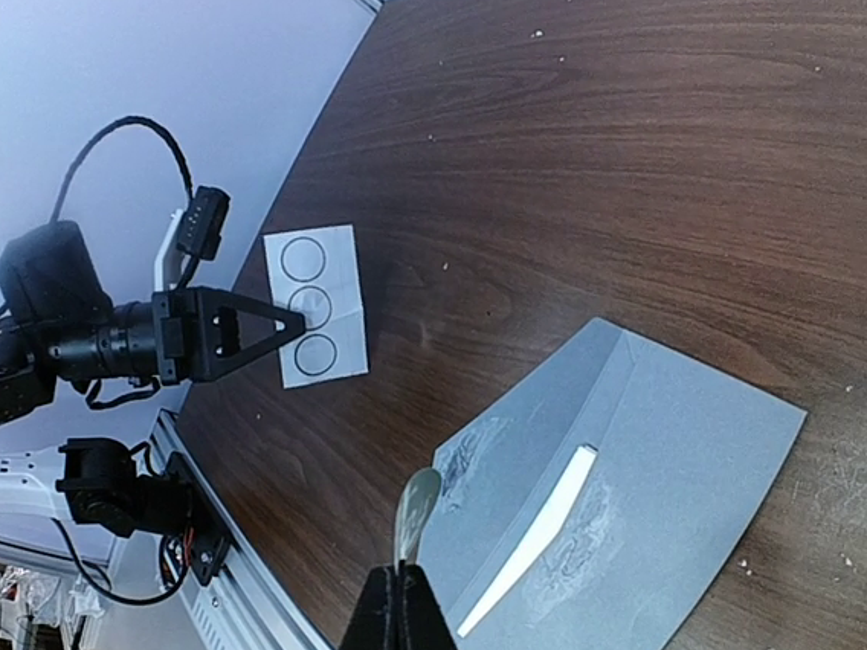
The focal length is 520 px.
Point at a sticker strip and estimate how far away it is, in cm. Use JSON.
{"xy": [315, 304], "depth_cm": 37.2}
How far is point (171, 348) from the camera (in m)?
0.33
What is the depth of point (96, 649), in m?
0.61
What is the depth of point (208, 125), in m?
0.65
